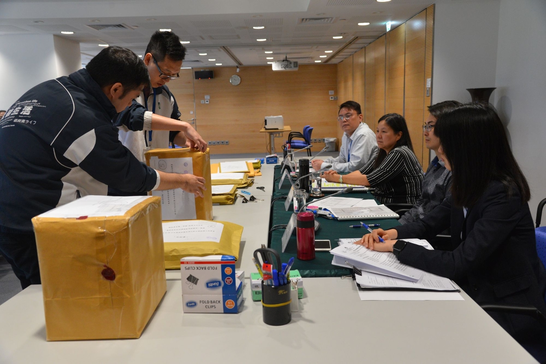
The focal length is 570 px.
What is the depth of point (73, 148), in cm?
191.0
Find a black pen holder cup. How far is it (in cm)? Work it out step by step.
Position in the image: (276, 304)
Edges: (273, 286), (278, 325)
Size in pixels = √((278 - 273)² + (325 - 286)²) = 39 px
Real size ≈ 11.2 cm
Distance from the camera = focal length × real size / size in pixels = 570 × 11.2 / 39 = 163.7 cm
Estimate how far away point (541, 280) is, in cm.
196.6
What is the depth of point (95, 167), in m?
1.945
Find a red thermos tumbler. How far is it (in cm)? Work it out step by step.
Position in the image: (305, 236)
Edges: (305, 212), (306, 260)
Size in pixels = √((306 - 305)² + (260 - 212)²) = 48 px
Real size ≈ 17.4 cm
Distance from the camera = focal length × real size / size in pixels = 570 × 17.4 / 48 = 206.6 cm
